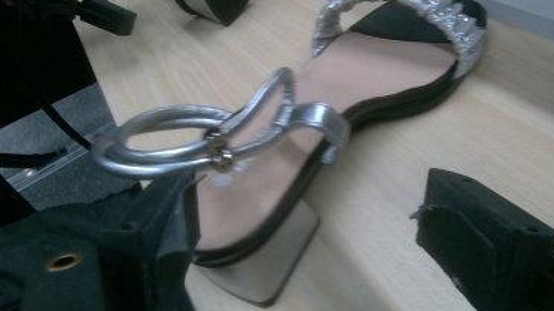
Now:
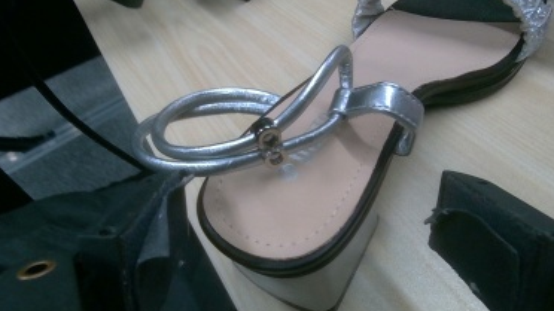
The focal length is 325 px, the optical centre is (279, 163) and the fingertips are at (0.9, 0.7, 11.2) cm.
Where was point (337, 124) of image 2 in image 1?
[279, 135]
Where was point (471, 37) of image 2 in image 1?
[415, 57]
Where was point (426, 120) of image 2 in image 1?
[370, 132]
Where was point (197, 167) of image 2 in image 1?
[152, 170]
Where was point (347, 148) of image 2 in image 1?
[285, 157]
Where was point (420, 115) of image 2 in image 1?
[344, 130]
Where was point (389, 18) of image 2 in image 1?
[345, 40]
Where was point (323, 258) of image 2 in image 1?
[245, 249]
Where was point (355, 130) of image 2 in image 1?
[293, 141]
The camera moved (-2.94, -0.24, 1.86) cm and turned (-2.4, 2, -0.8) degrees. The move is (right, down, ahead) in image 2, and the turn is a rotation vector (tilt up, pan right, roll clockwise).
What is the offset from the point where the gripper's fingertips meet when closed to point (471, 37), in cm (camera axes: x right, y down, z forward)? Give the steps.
Same point in image 1: (415, 57)
Lens distortion: small
Corrected for the turn = (415, 57) rotated by (2.4, -2, 0.8) degrees = (405, 45)
Parallax in x = 405 - 471 = -66 px
Pixels from centre = 405 - 279 = 126 px
Depth = (focal length × move right - pixels from centre × move ahead) / parallax = (325 × (-2.94) - 126 × 1.86) / (-66) = (-955.5 - 234.36) / (-66) = -1189.86 / (-66) = 18.0 cm
Right of the camera ≈ 10.8 cm
Down from the camera ≈ -7.0 cm
Offset = (right, down, depth) - fingertips = (10.8, -7.0, 18.0) - (0.9, 0.7, 11.2) = (9.9, -7.7, 6.8) cm
Between the fingers? no
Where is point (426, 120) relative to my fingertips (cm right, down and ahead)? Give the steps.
Same point in image 1: (370, 132)
Lens distortion: small
Corrected for the turn = (370, 132) rotated by (2.4, -2, 0.8) degrees = (359, 120)
Parallax in x = 359 - 426 = -67 px
Pixels from centre = 359 - 279 = 80 px
Depth = (focal length × move right - pixels from centre × move ahead) / parallax = (325 × (-2.94) - 80 × 1.86) / (-67) = (-955.5 - 148.8) / (-67) = -1104.3 / (-67) = 16.5 cm
Right of the camera = (x - centre x) × depth / focal length = (426 - 279) × 16.5 / 325 = 7.5 cm
Down from the camera = (y - centre y) × depth / focal length = (120 - 163) × 16.5 / 325 = -2.2 cm
Offset = (right, down, depth) - fingertips = (7.5, -2.2, 16.5) - (0.9, 0.7, 11.2) = (6.6, -2.9, 5.3) cm
Between the fingers? no
